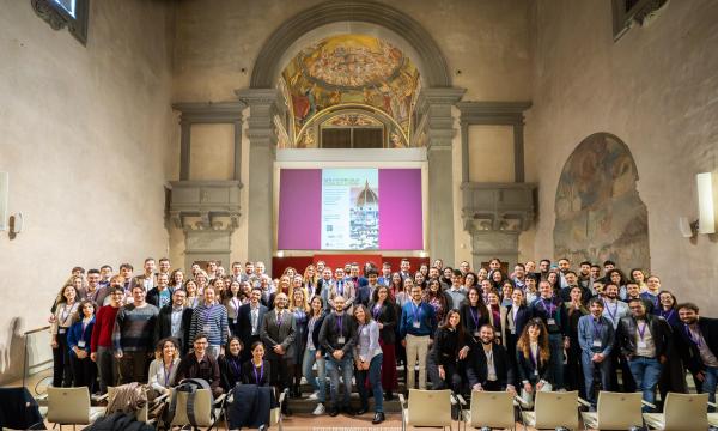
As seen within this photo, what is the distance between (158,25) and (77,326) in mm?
9807

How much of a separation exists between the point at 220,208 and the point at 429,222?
5.76 meters

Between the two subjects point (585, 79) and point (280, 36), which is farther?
point (280, 36)

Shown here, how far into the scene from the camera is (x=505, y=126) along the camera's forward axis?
14273mm

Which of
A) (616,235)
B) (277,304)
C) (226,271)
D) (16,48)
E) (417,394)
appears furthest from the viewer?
(226,271)

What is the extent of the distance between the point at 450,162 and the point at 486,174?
1.09 metres

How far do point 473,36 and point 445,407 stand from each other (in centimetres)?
1213

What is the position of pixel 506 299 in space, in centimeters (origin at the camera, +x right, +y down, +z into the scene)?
(202, 115, 692)

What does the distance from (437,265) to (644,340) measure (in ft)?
11.9

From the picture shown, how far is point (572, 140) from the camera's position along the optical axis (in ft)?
37.8

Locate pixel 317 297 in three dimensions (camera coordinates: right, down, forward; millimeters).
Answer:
(-565, 1122, 6922)

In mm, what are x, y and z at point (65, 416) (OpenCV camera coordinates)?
(-2771, 1891, 4770)

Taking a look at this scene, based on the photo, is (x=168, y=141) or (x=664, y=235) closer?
(x=664, y=235)

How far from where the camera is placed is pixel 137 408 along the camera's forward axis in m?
4.43

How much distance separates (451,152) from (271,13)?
6551 millimetres

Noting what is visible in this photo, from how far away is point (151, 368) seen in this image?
5.48 meters

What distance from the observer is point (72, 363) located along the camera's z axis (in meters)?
6.57

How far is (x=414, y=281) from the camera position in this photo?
8.24 meters

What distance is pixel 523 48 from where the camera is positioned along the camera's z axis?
47.1 feet

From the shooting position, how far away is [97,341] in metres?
6.30

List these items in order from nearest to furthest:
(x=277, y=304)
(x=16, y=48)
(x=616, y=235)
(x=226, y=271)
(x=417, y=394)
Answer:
(x=417, y=394)
(x=277, y=304)
(x=16, y=48)
(x=616, y=235)
(x=226, y=271)

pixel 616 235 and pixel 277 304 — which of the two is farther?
pixel 616 235

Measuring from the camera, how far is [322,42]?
64.5ft
